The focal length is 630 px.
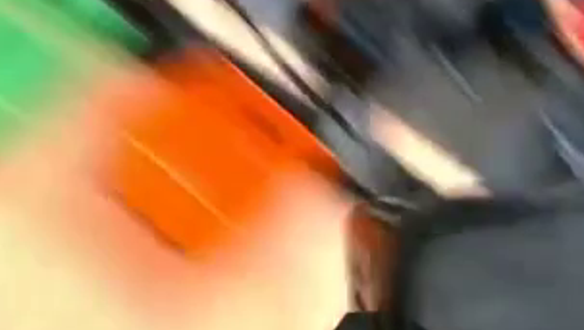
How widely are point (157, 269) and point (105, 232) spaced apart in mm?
40

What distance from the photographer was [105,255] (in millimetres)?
379

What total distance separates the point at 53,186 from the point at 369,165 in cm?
29.1

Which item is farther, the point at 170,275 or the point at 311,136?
the point at 311,136

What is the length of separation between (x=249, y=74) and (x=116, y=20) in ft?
0.402

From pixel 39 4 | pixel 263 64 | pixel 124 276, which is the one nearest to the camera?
pixel 124 276

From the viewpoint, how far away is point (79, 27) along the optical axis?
1.720ft

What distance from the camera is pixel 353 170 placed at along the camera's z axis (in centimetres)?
56.5

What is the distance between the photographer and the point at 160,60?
55.0 centimetres

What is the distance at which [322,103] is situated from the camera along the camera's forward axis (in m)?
0.599

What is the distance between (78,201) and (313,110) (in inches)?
9.97

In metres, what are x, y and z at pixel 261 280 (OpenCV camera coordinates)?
(-0.021, 0.082, 0.432)

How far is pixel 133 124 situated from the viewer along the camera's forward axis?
1.564 feet

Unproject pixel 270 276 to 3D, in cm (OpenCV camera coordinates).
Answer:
(-1.5, 8.0, 44.1)

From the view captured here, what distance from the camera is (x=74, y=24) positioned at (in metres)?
0.522

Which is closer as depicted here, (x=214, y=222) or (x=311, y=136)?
(x=214, y=222)

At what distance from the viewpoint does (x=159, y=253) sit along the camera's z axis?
402 mm

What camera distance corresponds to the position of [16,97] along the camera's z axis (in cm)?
41.0

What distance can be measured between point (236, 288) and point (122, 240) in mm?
81

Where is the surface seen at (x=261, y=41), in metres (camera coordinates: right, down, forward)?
(-0.031, -0.123, 0.650)

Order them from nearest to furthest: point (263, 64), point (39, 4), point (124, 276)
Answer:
point (124, 276) < point (39, 4) < point (263, 64)

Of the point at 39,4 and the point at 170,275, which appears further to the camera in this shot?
the point at 39,4

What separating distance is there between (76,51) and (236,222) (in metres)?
0.188
